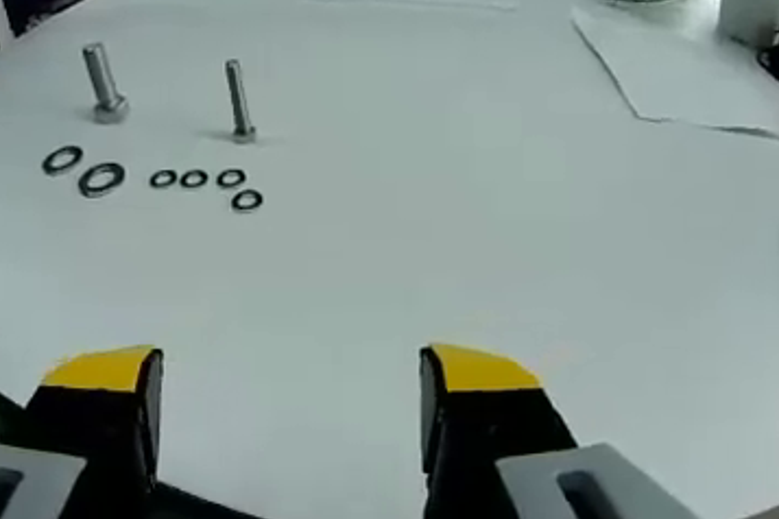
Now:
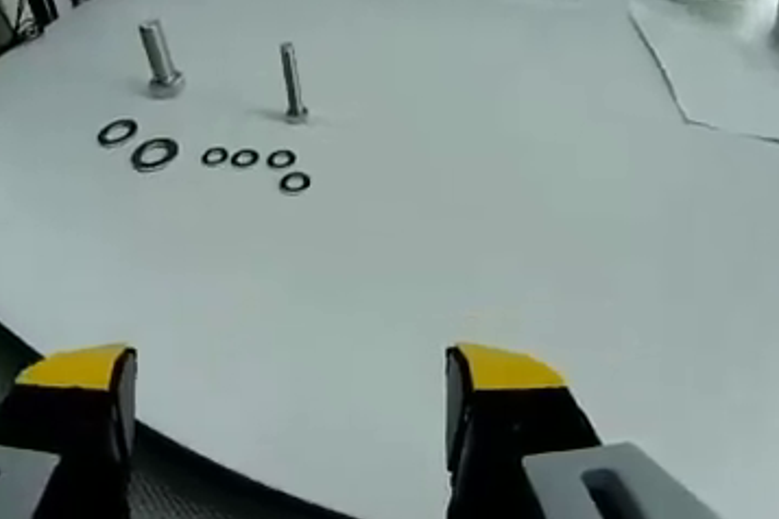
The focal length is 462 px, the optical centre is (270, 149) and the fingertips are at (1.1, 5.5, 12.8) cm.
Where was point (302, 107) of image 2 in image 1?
[249, 127]
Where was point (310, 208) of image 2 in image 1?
[264, 226]
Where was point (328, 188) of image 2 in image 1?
[281, 205]
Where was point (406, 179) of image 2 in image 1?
[360, 192]
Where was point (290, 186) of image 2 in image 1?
[242, 204]
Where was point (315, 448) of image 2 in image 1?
[292, 469]
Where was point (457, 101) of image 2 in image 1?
[406, 113]
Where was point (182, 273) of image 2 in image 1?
[135, 299]
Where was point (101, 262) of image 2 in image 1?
[51, 292]
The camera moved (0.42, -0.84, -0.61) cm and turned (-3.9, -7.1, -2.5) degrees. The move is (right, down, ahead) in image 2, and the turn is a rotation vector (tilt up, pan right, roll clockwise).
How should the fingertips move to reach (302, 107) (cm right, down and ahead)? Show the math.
Match in image 1: (249, 127)
Lens distortion: too large to triangulate
Depth by eye ~ 34.3 cm
Right of the camera = (x - centre x) * depth / focal length = (302 - 270) * 34.3 / 462 = 2.4 cm
Down from the camera = (y - centre y) * depth / focal length = (107 - 149) * 34.3 / 462 = -3.1 cm
From the fingertips = (right, down, depth) - fingertips = (2.4, -3.1, 34.3) - (1.1, 5.5, 12.8) = (1.3, -8.6, 21.5) cm
Between the fingers? no
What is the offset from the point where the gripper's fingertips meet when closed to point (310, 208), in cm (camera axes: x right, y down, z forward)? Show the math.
Match in image 1: (264, 226)
Lens distortion: small
With the camera's turn undone = (264, 226) rotated by (3.9, 7.1, 2.5) degrees = (319, 195)
Parallax in y = 195 - 208 = -13 px
Pixels from centre = 195 - 149 = 46 px
Depth = (focal length * move down - pixels from centre * move ahead) / parallax = (462 * (-0.84) - 46 * (-0.61)) / (-13) = (-388.08 - (-28.06)) / (-13) = -360.02 / (-13) = 27.7 cm
Right of the camera = (x - centre x) * depth / focal length = (310 - 270) * 27.7 / 462 = 2.4 cm
Down from the camera = (y - centre y) * depth / focal length = (208 - 149) * 27.7 / 462 = 3.5 cm
From the fingertips = (right, down, depth) - fingertips = (2.4, 3.5, 27.7) - (1.1, 5.5, 12.8) = (1.3, -2.0, 14.9) cm
Between the fingers? no
